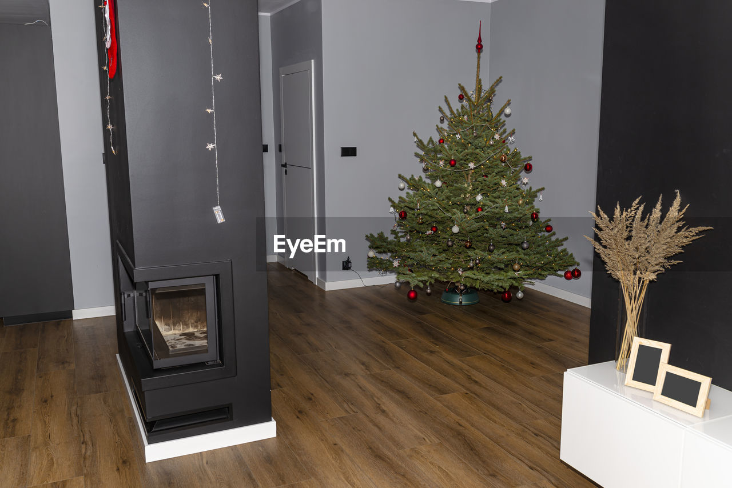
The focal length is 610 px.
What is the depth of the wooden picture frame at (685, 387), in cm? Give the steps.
Edges: (656, 382), (708, 398)
Real span: about 18.0 cm
Span in the image = sqrt((708 - 656)^2 + (398 - 382)^2) = 54 px
Depth = focal length * real span / span in the image = 610 * 18.0 / 54 = 203.3 cm
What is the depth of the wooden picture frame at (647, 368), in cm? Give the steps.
Edges: (652, 340), (642, 390)
Real span: about 18.1 cm
Span in the image = sqrt((652 - 642)^2 + (390 - 340)^2) = 51 px
Depth = focal length * real span / span in the image = 610 * 18.1 / 51 = 216.5 cm
